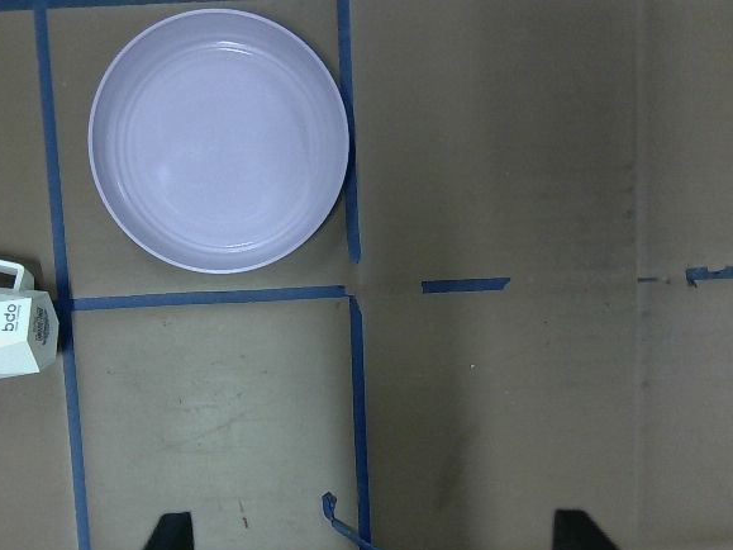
the plate at x=219, y=140 sideways distance from gripper (mm; positive means left): 102
fingers to the plate at x=219, y=140 forward along the tool axis (mm): 327
